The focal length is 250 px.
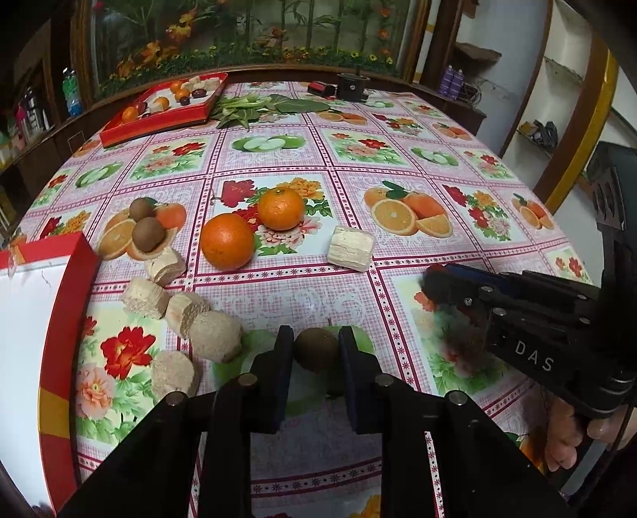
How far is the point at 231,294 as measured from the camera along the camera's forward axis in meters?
0.142

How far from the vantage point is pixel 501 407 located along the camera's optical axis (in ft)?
0.356

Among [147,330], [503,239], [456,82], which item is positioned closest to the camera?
[147,330]

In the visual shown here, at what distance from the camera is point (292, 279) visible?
0.153 meters

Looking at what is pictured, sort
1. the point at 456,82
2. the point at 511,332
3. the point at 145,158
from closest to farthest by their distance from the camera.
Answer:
the point at 511,332 < the point at 145,158 < the point at 456,82

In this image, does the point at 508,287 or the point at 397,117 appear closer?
the point at 508,287

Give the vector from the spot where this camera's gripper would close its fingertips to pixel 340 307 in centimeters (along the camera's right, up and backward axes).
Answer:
(1.5, 1.3, -1.5)

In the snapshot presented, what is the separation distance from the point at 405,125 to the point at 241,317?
0.441 metres

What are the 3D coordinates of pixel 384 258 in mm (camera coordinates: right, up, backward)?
(50, 9, -173)

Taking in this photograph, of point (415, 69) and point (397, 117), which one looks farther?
point (415, 69)

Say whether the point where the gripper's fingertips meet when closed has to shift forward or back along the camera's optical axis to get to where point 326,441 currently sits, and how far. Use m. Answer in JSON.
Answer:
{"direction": "back", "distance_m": 0.033}

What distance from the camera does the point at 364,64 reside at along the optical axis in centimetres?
97.4

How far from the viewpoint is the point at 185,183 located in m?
0.203

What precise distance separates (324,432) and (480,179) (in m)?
0.373

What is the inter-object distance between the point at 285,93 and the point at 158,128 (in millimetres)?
289

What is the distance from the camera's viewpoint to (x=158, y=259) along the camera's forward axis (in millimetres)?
126

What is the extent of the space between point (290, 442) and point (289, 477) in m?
0.019

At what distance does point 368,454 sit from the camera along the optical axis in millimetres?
94

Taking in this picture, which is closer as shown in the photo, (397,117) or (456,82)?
(397,117)

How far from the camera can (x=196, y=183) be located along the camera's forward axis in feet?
0.669

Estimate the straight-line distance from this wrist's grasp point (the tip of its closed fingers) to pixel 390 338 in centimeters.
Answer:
4.5

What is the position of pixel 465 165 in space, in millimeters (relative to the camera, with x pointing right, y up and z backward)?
(236, 163, -310)

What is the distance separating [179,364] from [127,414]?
0.050 meters

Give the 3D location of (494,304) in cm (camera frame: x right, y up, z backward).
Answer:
(8.8, -1.7, -9.7)

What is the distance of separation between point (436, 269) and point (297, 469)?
144 millimetres

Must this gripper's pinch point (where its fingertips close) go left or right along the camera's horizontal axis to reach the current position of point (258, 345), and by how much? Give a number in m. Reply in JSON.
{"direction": "left", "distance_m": 0.031}

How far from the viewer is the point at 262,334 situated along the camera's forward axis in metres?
0.129
